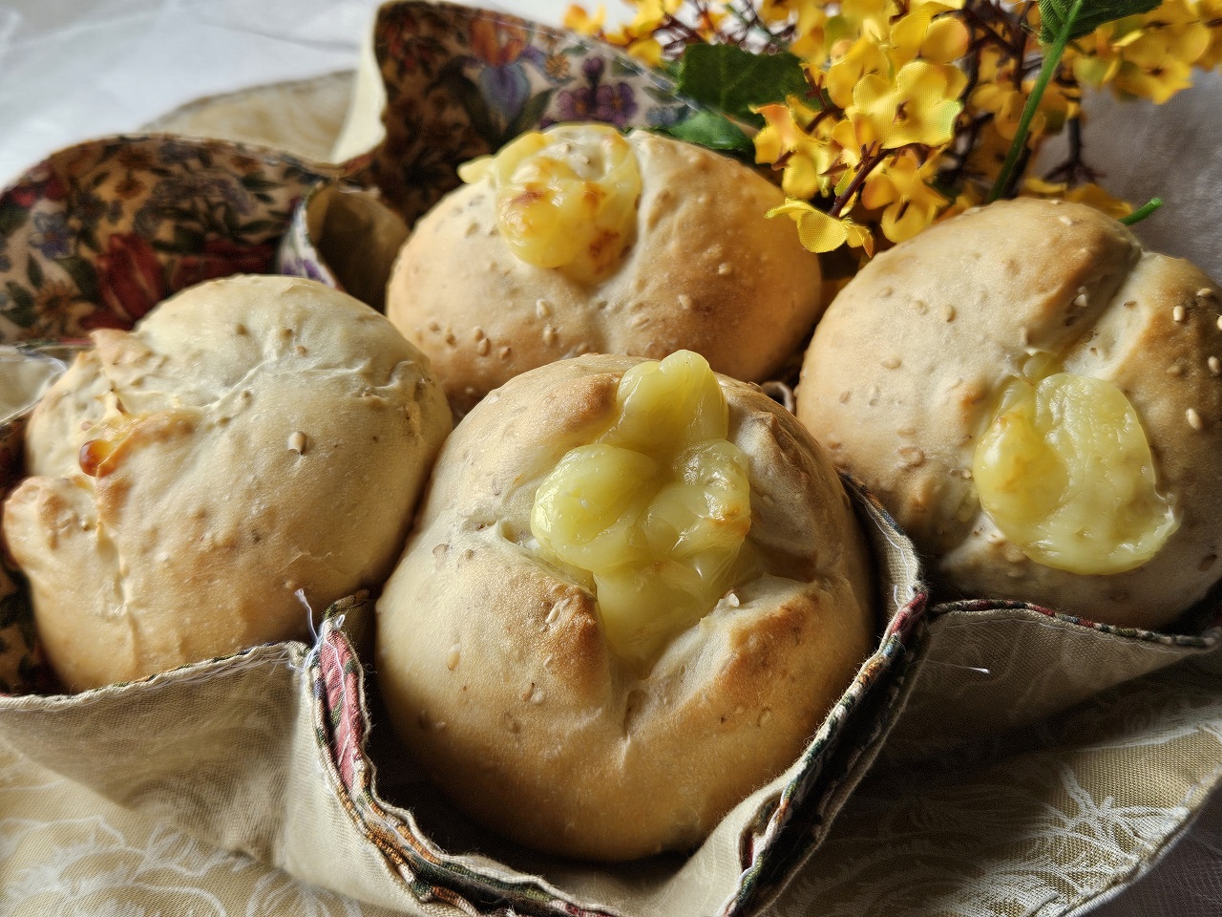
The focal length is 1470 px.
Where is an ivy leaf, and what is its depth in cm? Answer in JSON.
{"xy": [738, 78], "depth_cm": 36.5}
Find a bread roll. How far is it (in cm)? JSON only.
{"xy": [553, 629], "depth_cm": 25.7}
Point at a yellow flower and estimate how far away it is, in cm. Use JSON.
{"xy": [909, 105], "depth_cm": 30.1}
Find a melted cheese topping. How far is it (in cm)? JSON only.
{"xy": [653, 507], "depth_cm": 26.1}
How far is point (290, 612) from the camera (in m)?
0.28
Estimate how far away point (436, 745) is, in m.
0.27
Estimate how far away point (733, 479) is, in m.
0.26
